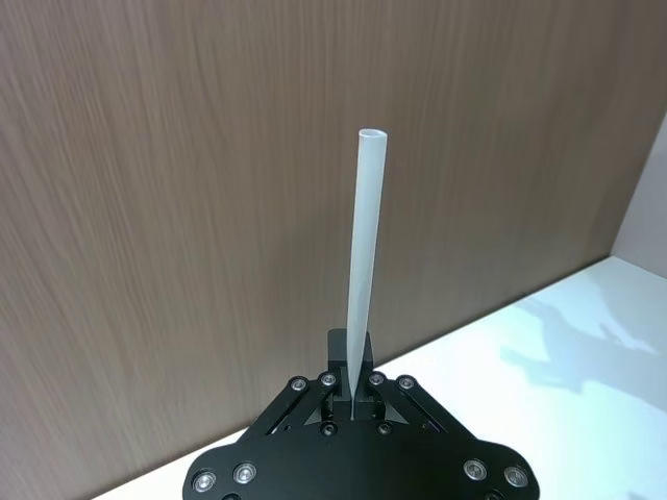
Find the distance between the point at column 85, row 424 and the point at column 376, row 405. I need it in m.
about 0.294 m
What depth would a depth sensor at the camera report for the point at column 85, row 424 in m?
about 0.328 m
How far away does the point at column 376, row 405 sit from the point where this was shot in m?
about 0.147 m
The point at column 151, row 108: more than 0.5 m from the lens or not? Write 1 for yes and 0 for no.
0
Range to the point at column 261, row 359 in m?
about 0.398 m
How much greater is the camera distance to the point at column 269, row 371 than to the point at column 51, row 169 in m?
about 0.174 m
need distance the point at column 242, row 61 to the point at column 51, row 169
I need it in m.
about 0.133 m
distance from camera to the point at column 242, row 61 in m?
about 0.266 m
